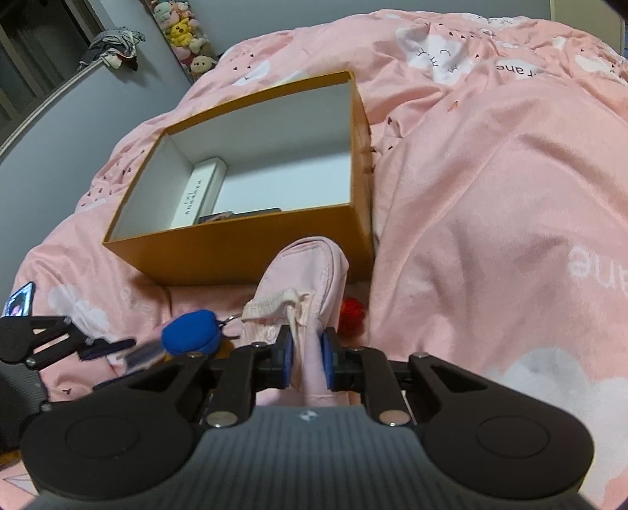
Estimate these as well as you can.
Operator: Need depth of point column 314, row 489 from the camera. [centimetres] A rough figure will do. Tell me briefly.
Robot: The camera sees point column 314, row 489 at a depth of 4 cm.
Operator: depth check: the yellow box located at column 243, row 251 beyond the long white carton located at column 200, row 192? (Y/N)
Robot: N
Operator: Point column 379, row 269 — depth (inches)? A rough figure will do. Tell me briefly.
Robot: Point column 379, row 269 lies at roughly 10 in from the camera.
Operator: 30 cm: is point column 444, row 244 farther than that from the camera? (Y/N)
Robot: N
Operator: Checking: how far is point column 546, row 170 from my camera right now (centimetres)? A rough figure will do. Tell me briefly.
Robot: The z-distance from the camera to point column 546, row 170 is 14 cm.
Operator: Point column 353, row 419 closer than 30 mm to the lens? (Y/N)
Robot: N
